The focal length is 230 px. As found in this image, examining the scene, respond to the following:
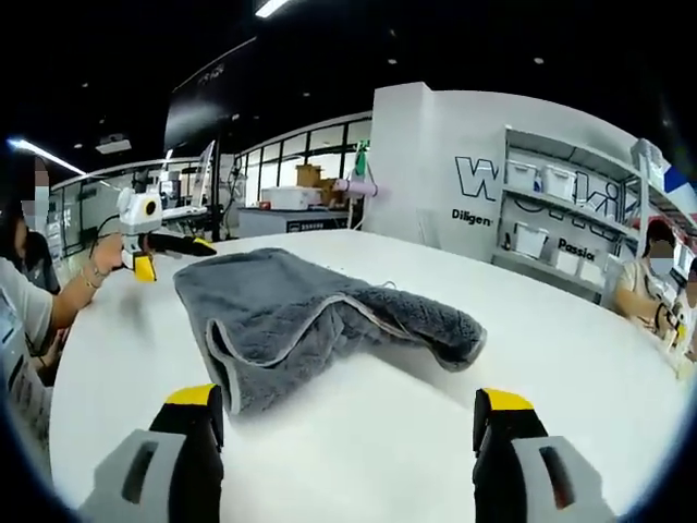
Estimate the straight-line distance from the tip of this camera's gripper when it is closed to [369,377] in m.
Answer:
0.10

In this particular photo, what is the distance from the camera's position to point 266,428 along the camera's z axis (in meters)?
0.15

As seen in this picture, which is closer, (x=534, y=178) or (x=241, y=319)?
(x=241, y=319)

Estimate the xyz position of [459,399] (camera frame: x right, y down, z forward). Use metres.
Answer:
(0.108, 0.119, 0.188)

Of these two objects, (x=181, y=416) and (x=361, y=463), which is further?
(x=361, y=463)

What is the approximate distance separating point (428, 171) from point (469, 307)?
230.7cm

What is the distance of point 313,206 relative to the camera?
7.937 feet

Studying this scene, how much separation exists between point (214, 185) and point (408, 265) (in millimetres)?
796

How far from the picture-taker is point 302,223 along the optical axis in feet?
7.45

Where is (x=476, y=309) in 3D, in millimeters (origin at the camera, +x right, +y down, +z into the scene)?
(237, 56, 384)

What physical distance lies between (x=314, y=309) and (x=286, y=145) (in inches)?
190.47

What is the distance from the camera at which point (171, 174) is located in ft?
11.50

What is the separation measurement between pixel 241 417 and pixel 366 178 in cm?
293.3

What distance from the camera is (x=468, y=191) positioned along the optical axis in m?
2.00

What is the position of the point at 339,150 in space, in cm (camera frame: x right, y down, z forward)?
(-18.6, -208.4, 327.0)

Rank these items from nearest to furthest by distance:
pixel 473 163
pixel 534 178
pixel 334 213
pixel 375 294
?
1. pixel 375 294
2. pixel 534 178
3. pixel 473 163
4. pixel 334 213

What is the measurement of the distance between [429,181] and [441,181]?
0.14m

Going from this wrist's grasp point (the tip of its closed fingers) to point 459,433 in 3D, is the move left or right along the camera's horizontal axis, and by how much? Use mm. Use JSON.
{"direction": "right", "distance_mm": 82}

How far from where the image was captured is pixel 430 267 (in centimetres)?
63.4

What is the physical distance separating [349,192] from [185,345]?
98.28 inches

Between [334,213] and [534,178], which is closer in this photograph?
[534,178]

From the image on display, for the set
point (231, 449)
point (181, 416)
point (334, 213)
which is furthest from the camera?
point (334, 213)

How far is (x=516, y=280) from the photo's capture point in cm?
61.2

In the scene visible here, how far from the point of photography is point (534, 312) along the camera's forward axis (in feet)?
1.27

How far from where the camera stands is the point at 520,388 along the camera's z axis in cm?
18.9

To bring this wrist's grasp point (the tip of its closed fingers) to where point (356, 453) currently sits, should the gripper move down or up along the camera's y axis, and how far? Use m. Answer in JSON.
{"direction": "down", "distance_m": 0.074}

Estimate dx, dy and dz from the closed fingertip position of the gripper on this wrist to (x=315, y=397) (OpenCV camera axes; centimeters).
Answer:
(-4.3, 5.1, 5.9)
